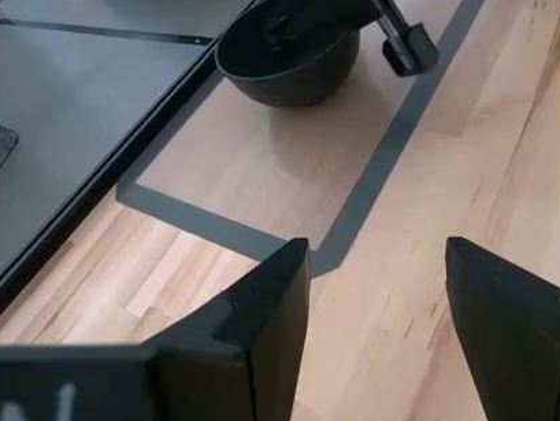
Seen from the wrist camera, the black bowl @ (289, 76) is offset from the fingertips by 5.6 centimeters to the left.
The gripper's remaining advance to be level with the black bowl is 30.1 centimeters.
In this camera frame, the fingers aim at the black bowl once they move up.
